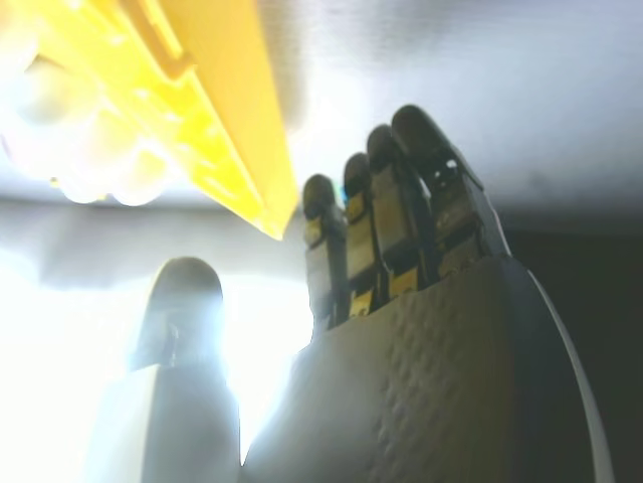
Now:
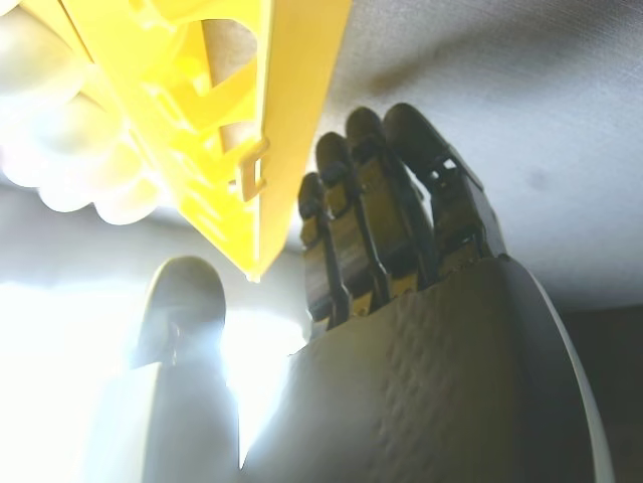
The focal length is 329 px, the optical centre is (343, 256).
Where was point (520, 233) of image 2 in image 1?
[568, 128]
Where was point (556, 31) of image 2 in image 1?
out of view
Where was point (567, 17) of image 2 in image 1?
out of view
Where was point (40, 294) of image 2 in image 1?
[102, 295]
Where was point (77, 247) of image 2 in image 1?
[125, 247]
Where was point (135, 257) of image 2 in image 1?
[176, 247]
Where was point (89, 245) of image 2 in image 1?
[135, 243]
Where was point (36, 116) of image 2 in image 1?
[10, 92]
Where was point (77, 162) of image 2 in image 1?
[62, 134]
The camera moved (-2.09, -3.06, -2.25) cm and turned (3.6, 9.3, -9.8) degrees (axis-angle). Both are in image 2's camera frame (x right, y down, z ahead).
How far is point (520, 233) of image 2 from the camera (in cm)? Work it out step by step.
Same point in image 1: (568, 128)
Lens distortion: small
Corrected for the turn = (568, 128) rotated by (-3.6, -9.3, 9.8) degrees = (508, 193)
Disparity in y = 193 - 233 = -40 px
Pixels from centre = 193 - 256 = -63 px
Depth = (focal length * move down - pixels from centre * move ahead) / disparity = (329 * (-3.06) - (-63) * (-2.25)) / (-40) = (-1006.74 - 141.75) / (-40) = -1148.49 / (-40) = 28.7 cm
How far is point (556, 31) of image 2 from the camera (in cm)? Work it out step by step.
Same point in image 1: out of view, so can't triangulate
Depth by eye: about 12.3 cm
